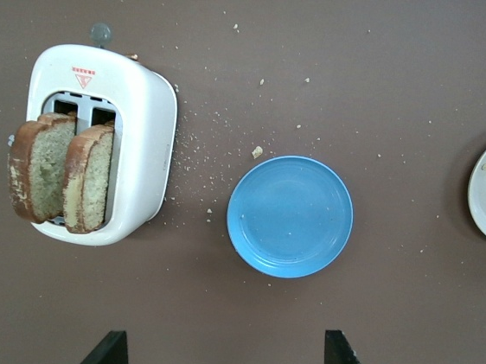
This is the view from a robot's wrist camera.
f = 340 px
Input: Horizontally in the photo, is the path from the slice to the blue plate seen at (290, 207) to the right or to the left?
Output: right
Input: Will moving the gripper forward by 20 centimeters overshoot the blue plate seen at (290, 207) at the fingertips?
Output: no
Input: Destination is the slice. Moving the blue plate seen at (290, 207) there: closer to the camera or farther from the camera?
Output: closer
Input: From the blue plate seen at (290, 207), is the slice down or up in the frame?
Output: up
